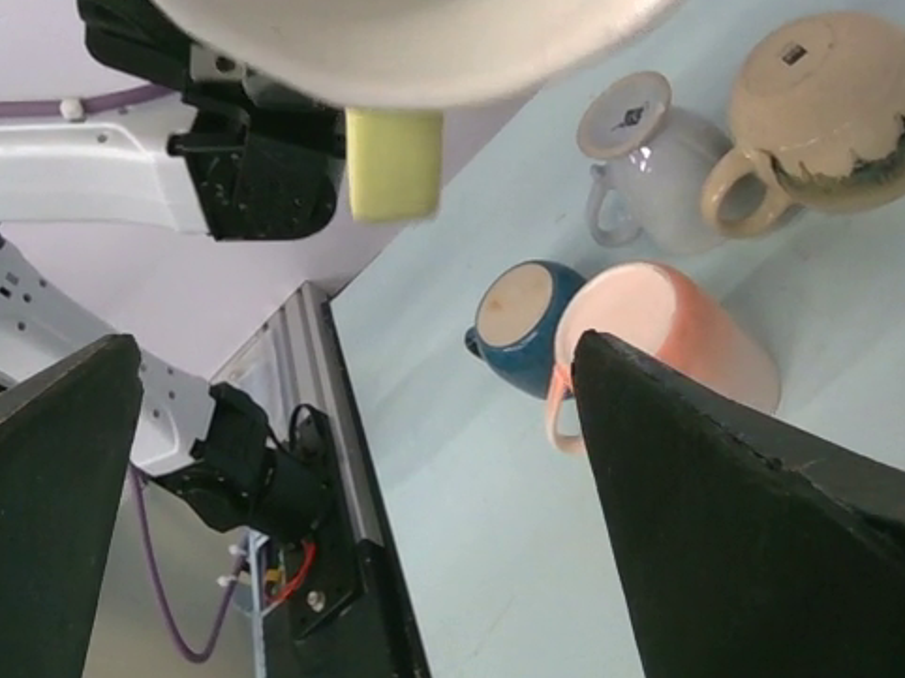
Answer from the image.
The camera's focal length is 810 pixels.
Can you tell if your hand is to the right of the blue mug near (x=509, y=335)?
no

Suppose the gripper extends 100mm forward. Do the fingertips end up short of the point level with the blue mug?
yes

